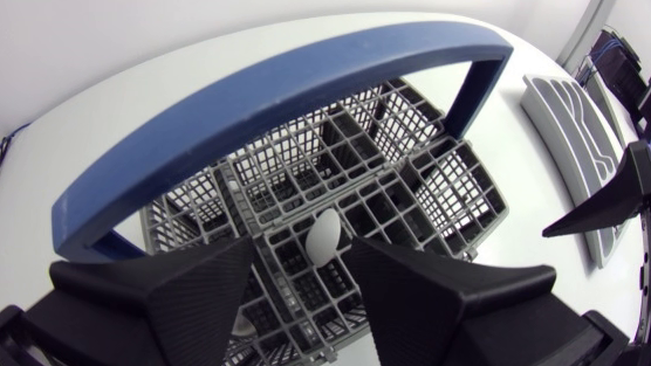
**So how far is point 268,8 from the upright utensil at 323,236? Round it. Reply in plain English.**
The actual distance between point 268,8 and the upright utensil at 323,236 is close to 47 cm.

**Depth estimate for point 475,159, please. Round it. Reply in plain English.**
In this image, the depth of point 475,159 is roughly 17 cm.

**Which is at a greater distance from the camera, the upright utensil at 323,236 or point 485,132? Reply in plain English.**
Ranking the upright utensil at 323,236 and point 485,132 by depth, the farther comes out as point 485,132.

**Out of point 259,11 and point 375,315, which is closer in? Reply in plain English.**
Of point 259,11 and point 375,315, the lower depth value goes to point 375,315.

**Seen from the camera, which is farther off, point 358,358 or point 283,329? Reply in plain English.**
Ranking point 358,358 and point 283,329 by depth, the farther comes out as point 358,358.

